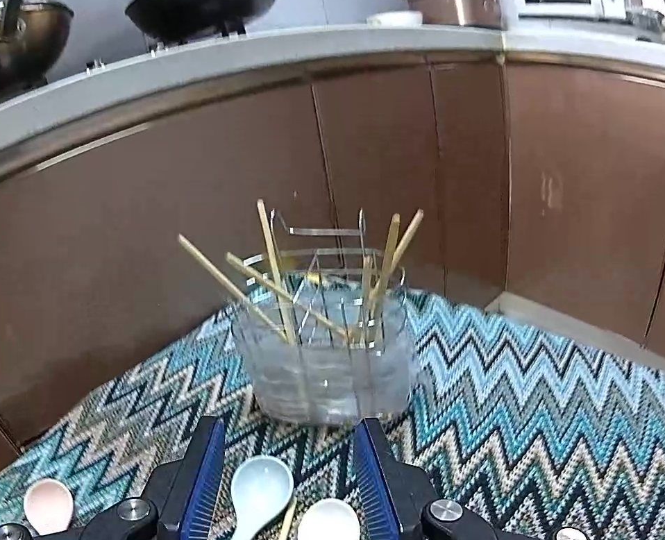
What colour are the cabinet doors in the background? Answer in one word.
Brown
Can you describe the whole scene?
A clear container with a wire rack and several thin wooden sticks stands on a patterned cloth, with a few spoons in front of it. The two jaws of a gripper reach in from the bottom of the view. Behind are brown cabinets under a pale counter with pans on it.
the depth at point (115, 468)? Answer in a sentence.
From where the picture was taken, point (115, 468) is about 329 millimeters away.
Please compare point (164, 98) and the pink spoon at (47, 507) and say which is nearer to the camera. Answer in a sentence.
Measured from the camera, the closer of point (164, 98) and the pink spoon at (47, 507) is the pink spoon at (47, 507).
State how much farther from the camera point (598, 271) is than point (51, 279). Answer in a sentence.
Behind point (51, 279), at a greater camera distance, sits point (598, 271), by 522 millimeters.
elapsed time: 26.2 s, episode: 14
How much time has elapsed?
The elapsed time is 26.2 s.
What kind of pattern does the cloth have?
The cloth has a zigzag pattern.
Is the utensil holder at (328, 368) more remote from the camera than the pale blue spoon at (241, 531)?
yes
